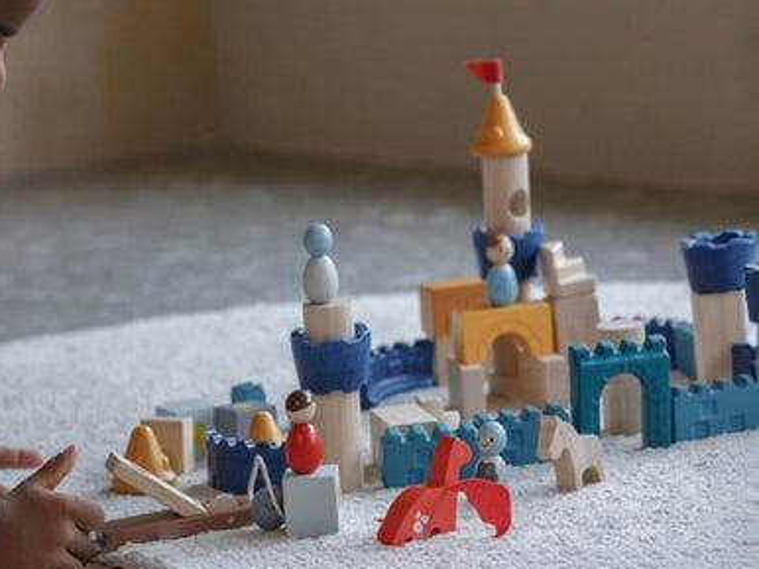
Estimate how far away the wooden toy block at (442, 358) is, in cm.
165.1
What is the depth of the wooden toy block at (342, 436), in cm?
135.5
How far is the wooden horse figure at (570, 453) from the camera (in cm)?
131.4
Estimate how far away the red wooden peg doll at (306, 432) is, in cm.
123.2
